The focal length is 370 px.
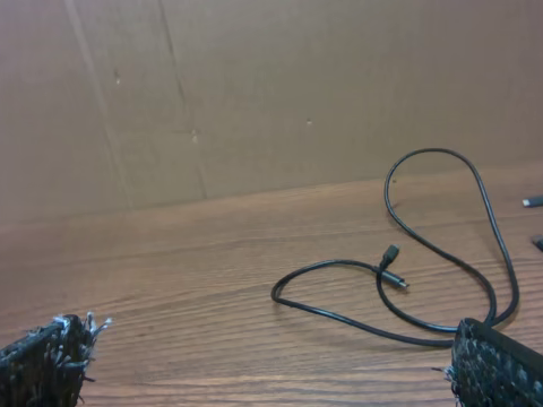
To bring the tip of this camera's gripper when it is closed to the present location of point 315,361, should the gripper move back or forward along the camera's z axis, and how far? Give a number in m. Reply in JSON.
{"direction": "forward", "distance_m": 0.213}

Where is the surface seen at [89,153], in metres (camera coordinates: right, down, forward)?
(-0.315, -0.087, 0.638)

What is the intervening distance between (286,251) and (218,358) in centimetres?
17.1

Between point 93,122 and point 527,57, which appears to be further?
point 93,122

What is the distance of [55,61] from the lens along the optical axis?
578 mm

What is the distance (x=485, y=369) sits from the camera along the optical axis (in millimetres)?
80

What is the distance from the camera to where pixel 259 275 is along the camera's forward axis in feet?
1.41

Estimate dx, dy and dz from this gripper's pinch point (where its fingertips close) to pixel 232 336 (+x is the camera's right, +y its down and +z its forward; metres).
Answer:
(-0.038, 0.092, 0.255)

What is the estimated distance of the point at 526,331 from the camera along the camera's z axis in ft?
0.97

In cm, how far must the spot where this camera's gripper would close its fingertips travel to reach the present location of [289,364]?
23.8

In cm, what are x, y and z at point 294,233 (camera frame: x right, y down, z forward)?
(3.2, 4.1, 49.9)

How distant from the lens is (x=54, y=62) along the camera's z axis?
0.58m

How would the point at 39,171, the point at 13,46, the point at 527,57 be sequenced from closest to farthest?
the point at 527,57 < the point at 13,46 < the point at 39,171

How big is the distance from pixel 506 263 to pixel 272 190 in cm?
37.5

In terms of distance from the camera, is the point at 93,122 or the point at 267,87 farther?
the point at 93,122

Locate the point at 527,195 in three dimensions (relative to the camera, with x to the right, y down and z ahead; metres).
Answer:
(0.346, -0.011, 0.487)

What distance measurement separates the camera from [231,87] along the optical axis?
57.8 centimetres

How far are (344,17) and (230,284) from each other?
0.41 meters

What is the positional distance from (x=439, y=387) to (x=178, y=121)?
0.51 m

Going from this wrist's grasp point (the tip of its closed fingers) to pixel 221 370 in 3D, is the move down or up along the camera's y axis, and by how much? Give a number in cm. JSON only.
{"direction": "down", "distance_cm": 10.9}

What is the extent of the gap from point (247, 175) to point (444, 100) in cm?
33.8

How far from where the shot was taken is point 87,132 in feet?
2.04

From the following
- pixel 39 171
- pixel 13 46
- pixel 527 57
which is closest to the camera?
pixel 527 57

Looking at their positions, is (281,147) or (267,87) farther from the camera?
(281,147)

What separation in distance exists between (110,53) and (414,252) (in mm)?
527

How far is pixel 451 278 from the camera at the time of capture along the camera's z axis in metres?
0.37

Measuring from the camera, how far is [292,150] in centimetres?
61.3
